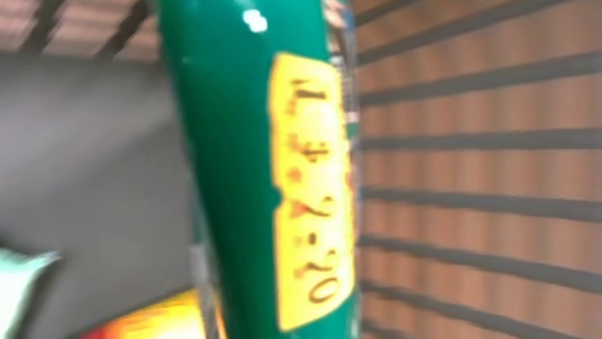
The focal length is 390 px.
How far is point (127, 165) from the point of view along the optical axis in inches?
9.25

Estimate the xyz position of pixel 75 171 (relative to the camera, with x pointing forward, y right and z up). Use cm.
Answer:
(21.8, -12.7, -0.1)

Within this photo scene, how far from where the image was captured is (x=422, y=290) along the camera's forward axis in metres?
0.253

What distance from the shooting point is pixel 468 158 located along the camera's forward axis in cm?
22.6

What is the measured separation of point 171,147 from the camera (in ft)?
0.823

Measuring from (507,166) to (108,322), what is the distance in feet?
0.811

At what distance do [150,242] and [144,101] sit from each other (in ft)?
0.287

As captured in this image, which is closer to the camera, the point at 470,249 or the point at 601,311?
the point at 601,311

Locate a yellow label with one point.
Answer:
(308, 190)

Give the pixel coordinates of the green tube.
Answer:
[256, 173]

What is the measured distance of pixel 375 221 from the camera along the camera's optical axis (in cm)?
27.3

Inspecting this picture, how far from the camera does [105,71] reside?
22.4cm

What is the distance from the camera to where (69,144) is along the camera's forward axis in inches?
8.51

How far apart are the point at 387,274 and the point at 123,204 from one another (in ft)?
0.588

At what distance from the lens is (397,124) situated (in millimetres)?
256

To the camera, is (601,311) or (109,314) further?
(109,314)

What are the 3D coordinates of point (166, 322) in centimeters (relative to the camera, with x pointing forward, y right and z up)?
(24.7, -8.7, -9.9)

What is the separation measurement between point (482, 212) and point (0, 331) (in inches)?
10.45
